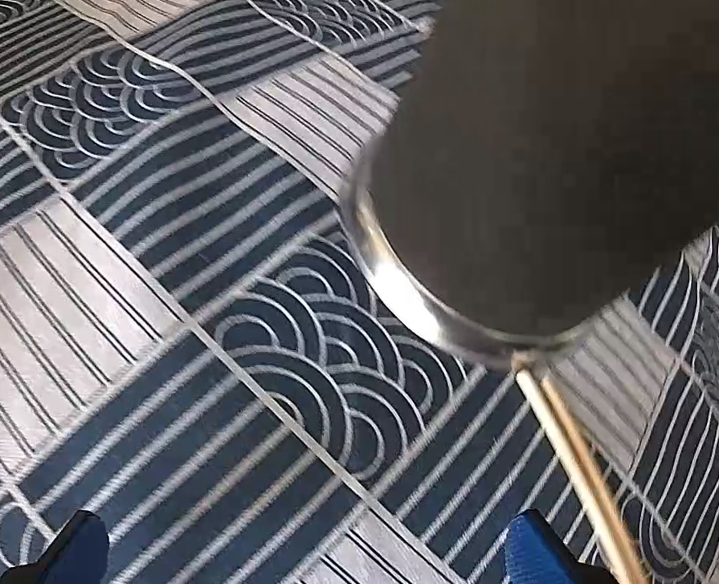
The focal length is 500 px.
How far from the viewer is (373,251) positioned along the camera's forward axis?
0.169 metres

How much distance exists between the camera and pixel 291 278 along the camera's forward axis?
0.526ft

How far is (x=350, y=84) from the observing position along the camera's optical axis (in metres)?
0.220

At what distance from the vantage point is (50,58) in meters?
0.186

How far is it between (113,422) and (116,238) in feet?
0.204

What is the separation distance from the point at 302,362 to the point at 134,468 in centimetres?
5.9

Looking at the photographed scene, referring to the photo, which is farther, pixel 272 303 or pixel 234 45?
pixel 234 45

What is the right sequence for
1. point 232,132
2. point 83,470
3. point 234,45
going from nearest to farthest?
point 83,470 < point 232,132 < point 234,45

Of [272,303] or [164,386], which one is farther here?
[272,303]

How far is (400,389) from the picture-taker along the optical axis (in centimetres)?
15.1

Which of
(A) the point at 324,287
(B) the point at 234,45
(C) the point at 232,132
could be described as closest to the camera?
(A) the point at 324,287

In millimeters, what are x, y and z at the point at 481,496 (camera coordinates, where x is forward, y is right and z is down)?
(143, 40, 62)

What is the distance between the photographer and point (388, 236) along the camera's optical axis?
0.163m

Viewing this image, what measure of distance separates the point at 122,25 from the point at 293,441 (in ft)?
0.729

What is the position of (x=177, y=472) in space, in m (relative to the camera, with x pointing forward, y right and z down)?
(0.121, -0.049, 0.048)

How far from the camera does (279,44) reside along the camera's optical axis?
22.4 cm

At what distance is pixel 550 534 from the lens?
92 mm

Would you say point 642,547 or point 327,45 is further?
point 327,45

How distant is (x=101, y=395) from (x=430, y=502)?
0.102 meters

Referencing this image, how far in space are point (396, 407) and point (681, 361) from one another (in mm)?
154

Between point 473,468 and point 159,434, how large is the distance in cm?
9.6

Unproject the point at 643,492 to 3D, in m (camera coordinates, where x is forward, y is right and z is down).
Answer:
(0.161, 0.115, 0.072)

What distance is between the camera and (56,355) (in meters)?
0.126
